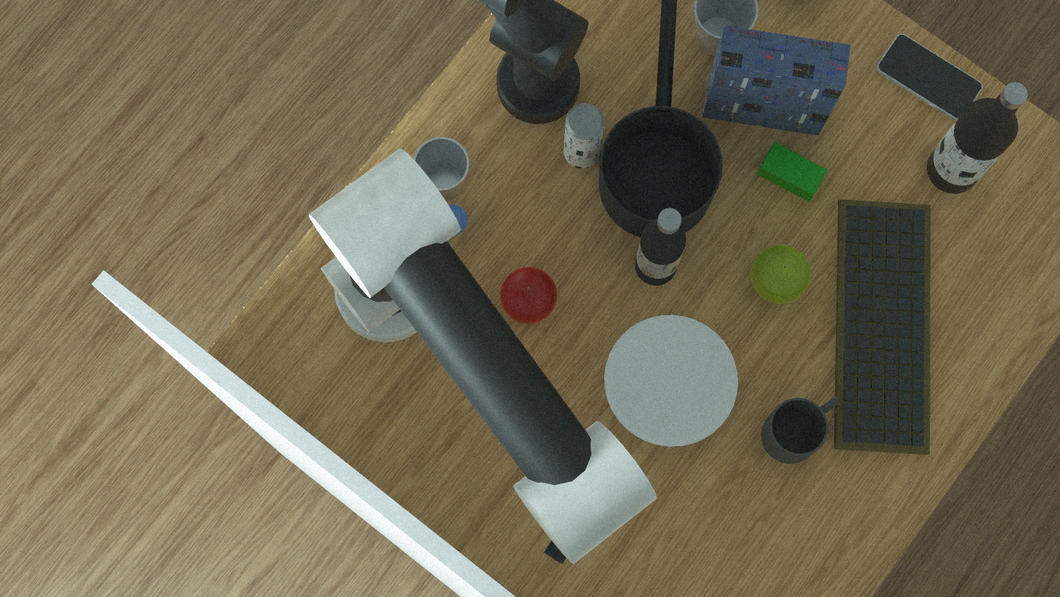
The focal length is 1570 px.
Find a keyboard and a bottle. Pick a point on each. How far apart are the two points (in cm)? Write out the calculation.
Keyboard: pixel (883, 327), depth ≈ 219.4 cm
Bottle: pixel (976, 140), depth ≈ 207.0 cm
Gap across the image ≈ 26.7 cm
Depth gap = 219.4 - 207.0 = 12.4 cm
Straight-line distance = √(gap across the image² + depth gap²) = √(26.7² + 12.4²) = 29.4 cm
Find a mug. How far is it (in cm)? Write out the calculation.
Pixel: (796, 429)
Edges: (783, 462), (806, 399)
Apparent size = √((806 - 783)² + (462 - 399)²) = 67 px
Actual size ≈ 9.2 cm
Depth = focal length · actual size / apparent size = 1570 · 9.2 / 67 = 215.6 cm
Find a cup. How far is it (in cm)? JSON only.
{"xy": [720, 16], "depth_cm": 231.4}
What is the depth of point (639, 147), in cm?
227.0
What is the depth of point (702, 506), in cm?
215.3
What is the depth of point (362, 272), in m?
1.60
